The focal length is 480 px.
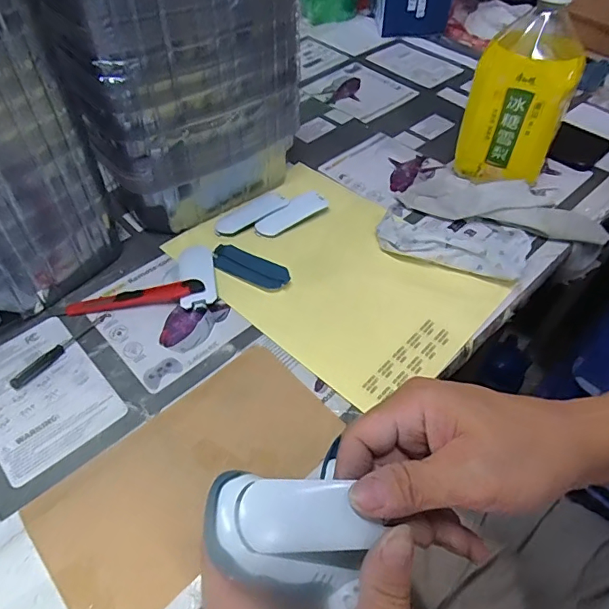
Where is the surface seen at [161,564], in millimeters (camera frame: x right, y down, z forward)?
(-91, 166, 303)

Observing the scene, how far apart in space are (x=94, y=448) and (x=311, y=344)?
0.186 meters

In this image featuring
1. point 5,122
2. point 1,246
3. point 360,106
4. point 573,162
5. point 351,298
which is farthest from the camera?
point 360,106

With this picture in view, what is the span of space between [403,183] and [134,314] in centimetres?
33.5

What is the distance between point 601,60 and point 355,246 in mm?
598

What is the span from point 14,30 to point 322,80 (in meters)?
0.499

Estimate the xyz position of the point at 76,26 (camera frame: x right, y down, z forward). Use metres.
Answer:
(-0.159, -0.194, 0.326)

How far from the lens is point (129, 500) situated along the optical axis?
1.063 feet

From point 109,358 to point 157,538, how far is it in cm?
15.3

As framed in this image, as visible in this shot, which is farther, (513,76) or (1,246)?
(513,76)

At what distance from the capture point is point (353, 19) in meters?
0.851

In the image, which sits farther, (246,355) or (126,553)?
(246,355)

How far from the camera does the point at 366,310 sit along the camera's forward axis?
1.439ft

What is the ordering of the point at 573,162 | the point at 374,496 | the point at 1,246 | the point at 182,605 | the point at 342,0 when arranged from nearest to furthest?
the point at 374,496, the point at 182,605, the point at 1,246, the point at 573,162, the point at 342,0

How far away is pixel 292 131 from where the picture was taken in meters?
0.513

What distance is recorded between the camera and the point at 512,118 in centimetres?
48.3

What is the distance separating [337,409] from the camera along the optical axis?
372 millimetres

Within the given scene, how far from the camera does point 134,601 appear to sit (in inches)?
11.43

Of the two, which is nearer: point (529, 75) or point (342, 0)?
point (529, 75)

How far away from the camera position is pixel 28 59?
0.310m

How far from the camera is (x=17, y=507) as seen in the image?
1.046ft

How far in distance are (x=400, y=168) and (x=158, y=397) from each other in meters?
0.388

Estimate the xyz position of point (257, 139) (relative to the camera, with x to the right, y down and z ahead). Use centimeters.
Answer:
(-4.8, -16.6, 47.8)
